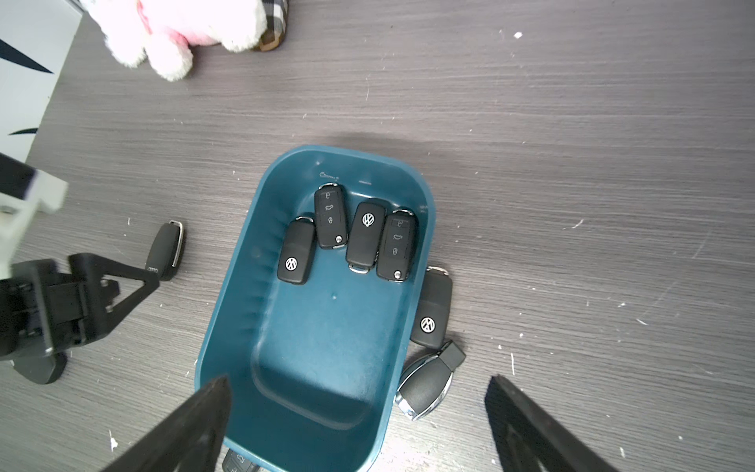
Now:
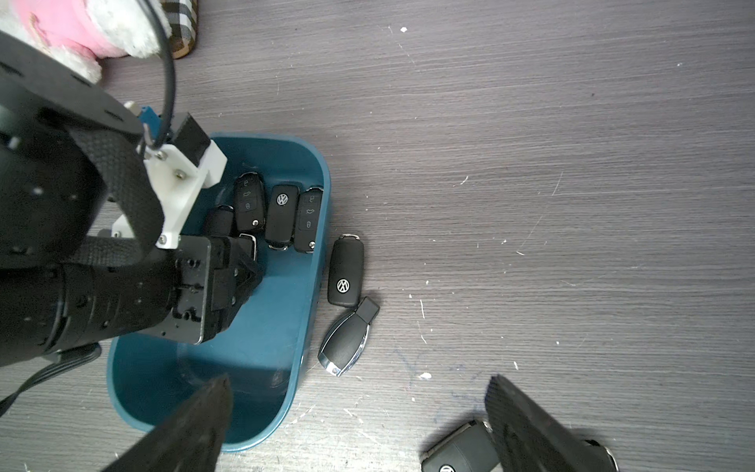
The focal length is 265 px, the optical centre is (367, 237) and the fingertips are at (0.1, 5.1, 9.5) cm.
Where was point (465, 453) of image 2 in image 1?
out of view
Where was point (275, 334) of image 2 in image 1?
[347, 360]
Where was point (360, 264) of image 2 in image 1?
[447, 302]
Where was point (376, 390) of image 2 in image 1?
[452, 441]
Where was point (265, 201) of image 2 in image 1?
[347, 218]
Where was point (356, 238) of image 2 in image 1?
[444, 272]
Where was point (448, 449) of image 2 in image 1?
out of view
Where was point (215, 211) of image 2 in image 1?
[294, 222]
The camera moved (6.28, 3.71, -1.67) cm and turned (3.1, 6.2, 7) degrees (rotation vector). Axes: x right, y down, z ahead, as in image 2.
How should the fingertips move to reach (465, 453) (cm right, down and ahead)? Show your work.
In image 1: out of view, so can't triangulate
Depth by eye ≈ 21.6 cm
Right of the camera ≈ 8.1 cm
Down from the camera ≈ 16.5 cm
From the fingertips = (right, down, depth) − fingertips = (8.1, 16.5, 21.6) − (0.1, 5.1, 9.5) = (8.0, 11.4, 12.1) cm
Is that point where the fingertips would close? no
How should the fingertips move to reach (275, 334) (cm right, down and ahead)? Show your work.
In image 1: (347, 360)
Lens distortion: small
Corrected for the turn = (347, 360) rotated by (-3.1, -6.2, -7) degrees = (334, 383)
Parallax in x = 334 − 275 = 59 px
Pixels from centre = 334 − 367 = -33 px
Depth = (focal length × move right − pixels from centre × move ahead) ÷ parallax = (265 × 6.28 − (-33) × (-1.67)) ÷ 59 = (1664.2 − 55.11) ÷ 59 = 1609.09 ÷ 59 = 27.3 cm
Right of the camera ≈ -9.5 cm
Down from the camera ≈ 9.4 cm
From the fingertips = (right, down, depth) − fingertips = (-9.5, 9.4, 27.3) − (0.1, 5.1, 9.5) = (-9.6, 4.3, 17.8) cm
Is that point where the fingertips would close? no
